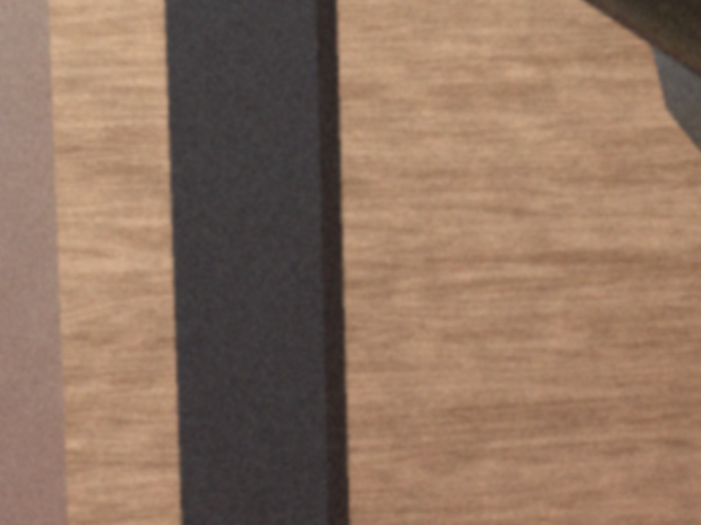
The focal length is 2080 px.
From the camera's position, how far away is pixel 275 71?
2311 mm

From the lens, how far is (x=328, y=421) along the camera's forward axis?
7.668 ft

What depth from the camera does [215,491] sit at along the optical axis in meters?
2.358

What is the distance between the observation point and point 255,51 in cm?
231.4

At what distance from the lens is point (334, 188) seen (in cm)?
238.2
